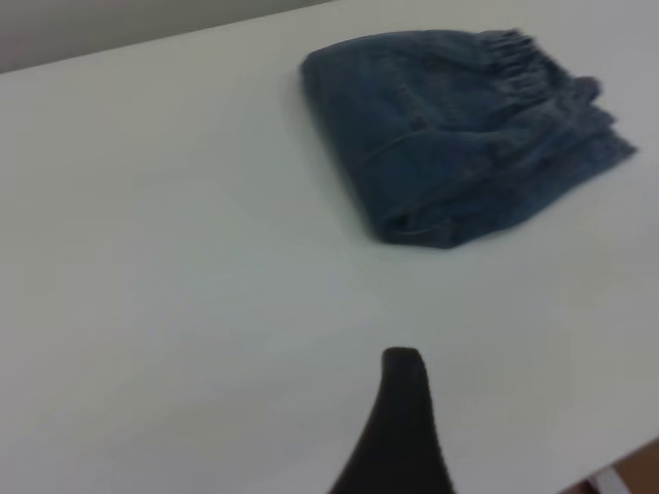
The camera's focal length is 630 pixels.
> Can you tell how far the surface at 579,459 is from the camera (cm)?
about 44.8 cm
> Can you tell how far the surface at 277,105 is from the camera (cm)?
about 63.7 cm
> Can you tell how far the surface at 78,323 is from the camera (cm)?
about 47.9 cm
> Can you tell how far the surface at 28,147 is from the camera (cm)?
about 58.2 cm
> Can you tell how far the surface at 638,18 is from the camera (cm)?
about 77.2 cm
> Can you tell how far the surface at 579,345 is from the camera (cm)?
about 50.1 cm
